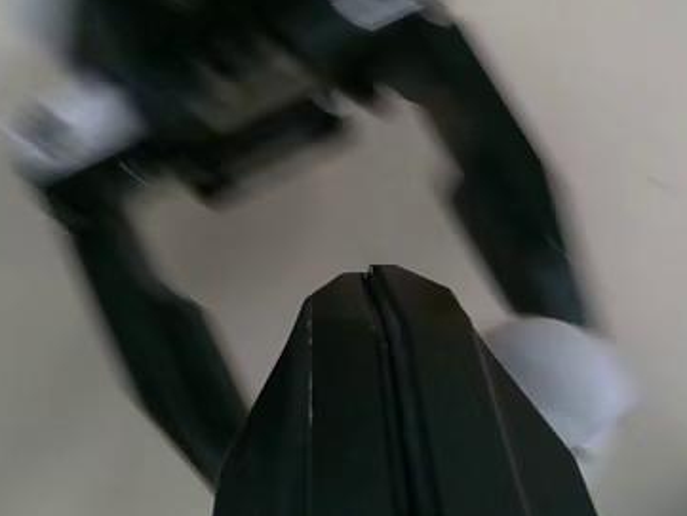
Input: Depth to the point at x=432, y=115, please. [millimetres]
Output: Approximately 152 millimetres.
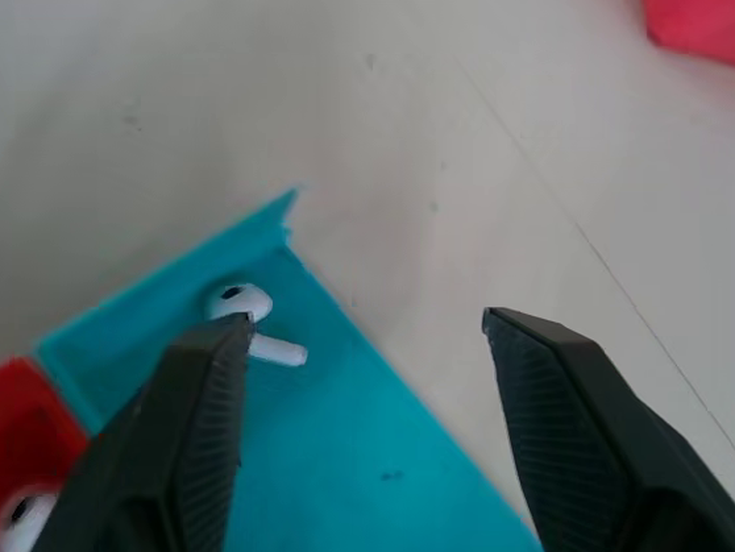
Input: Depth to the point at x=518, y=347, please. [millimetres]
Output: Approximately 87 millimetres.
